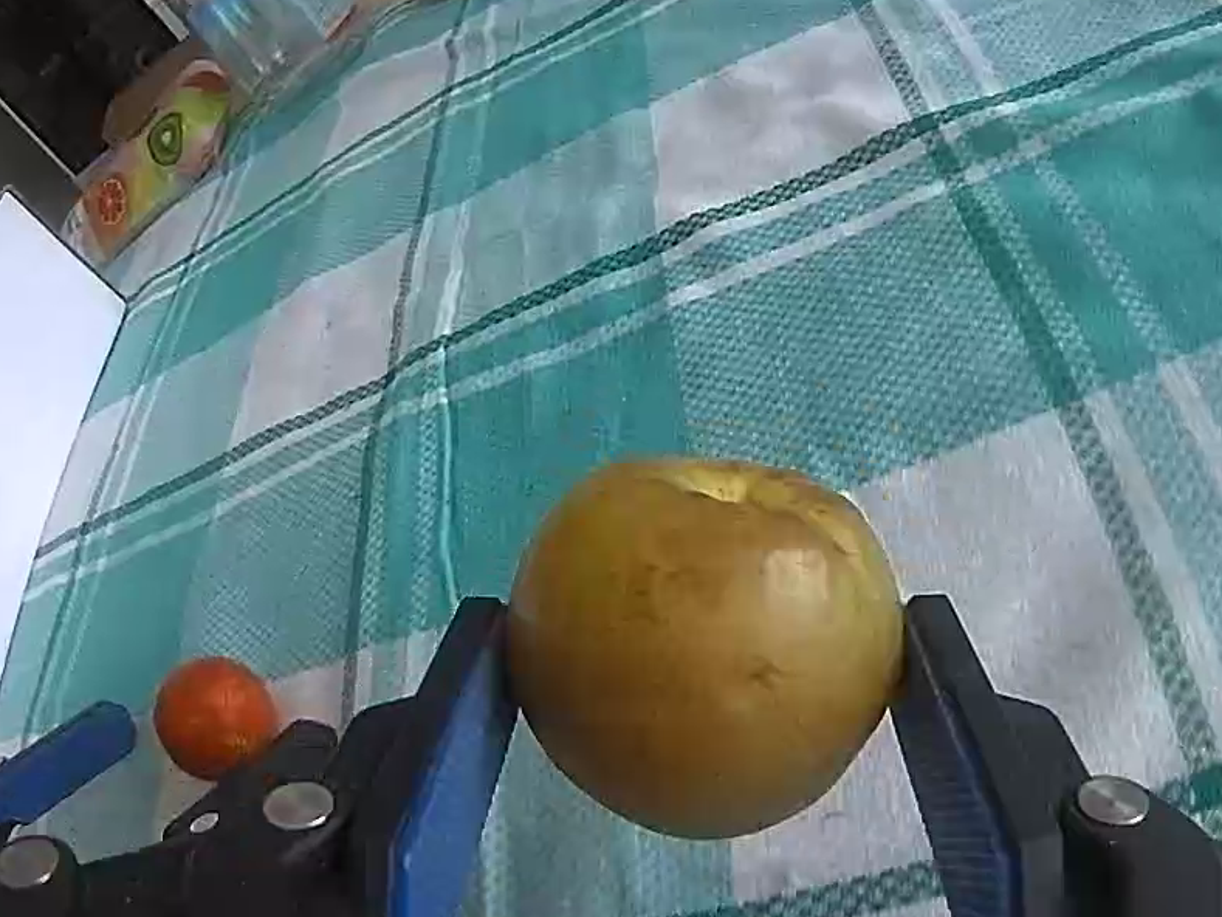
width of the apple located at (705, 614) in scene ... 4.5 centimetres.
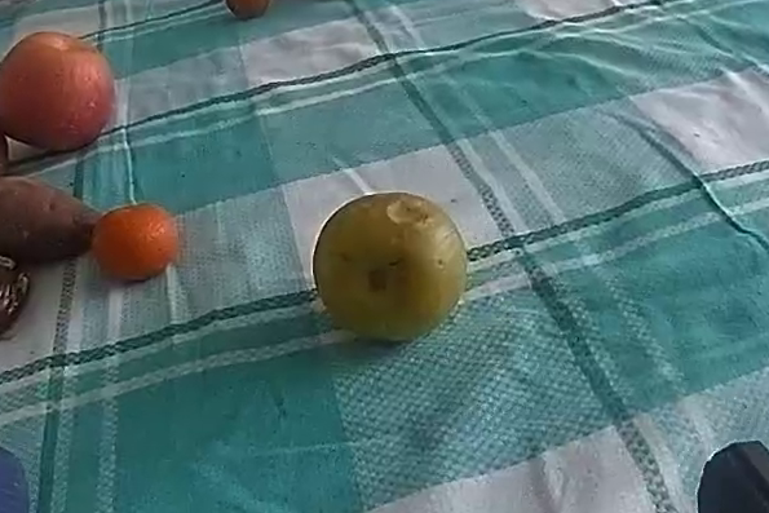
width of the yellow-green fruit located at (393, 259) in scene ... 4.9 centimetres.
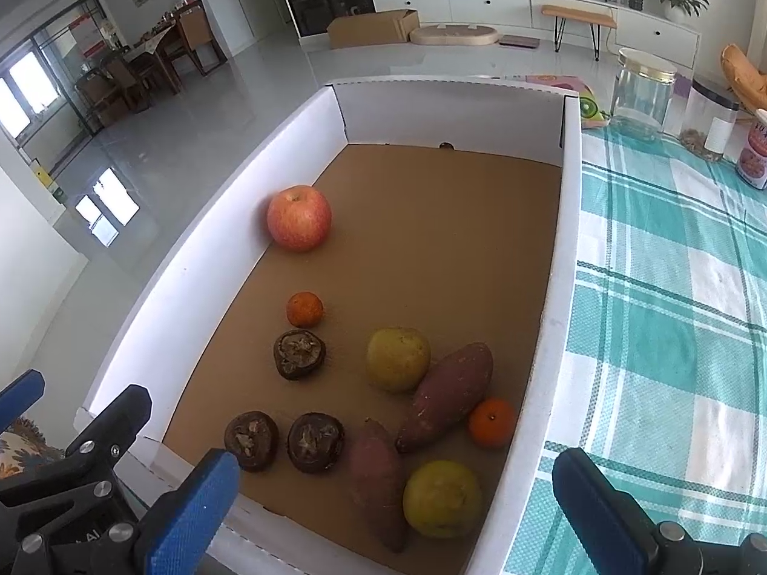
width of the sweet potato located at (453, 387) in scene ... 3.8 centimetres.
